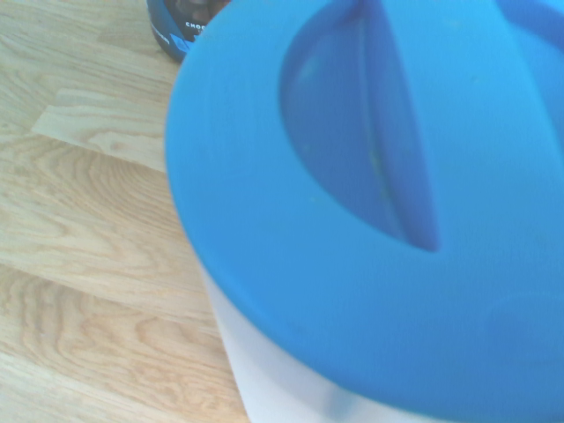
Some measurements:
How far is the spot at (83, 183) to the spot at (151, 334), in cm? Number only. 12.2
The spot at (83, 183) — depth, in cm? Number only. 37.8
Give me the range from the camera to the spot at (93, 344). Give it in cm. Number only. 32.6
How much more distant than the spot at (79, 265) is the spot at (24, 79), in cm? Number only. 7.0
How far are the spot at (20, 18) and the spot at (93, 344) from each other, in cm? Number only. 29.0
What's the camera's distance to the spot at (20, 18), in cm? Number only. 45.0
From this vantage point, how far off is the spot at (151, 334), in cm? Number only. 33.0
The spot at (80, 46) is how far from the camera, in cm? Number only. 43.9
